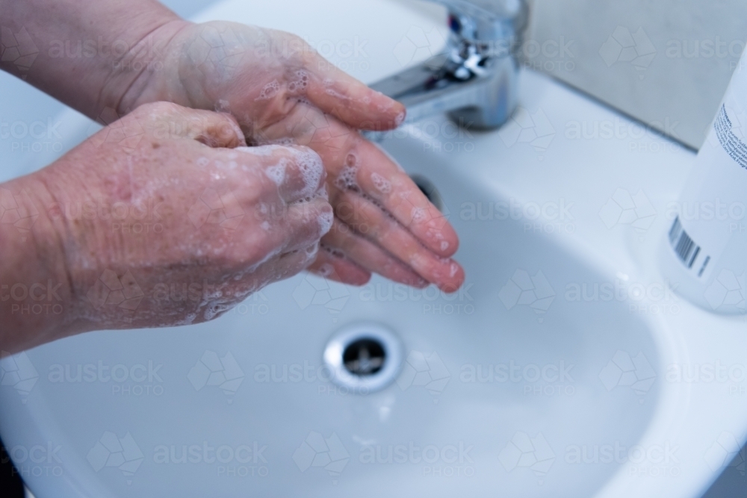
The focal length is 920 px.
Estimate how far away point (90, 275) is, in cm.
53.8
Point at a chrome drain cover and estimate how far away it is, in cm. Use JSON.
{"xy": [363, 357], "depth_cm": 76.0}
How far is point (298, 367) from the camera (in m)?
0.750
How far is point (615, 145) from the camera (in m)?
0.695
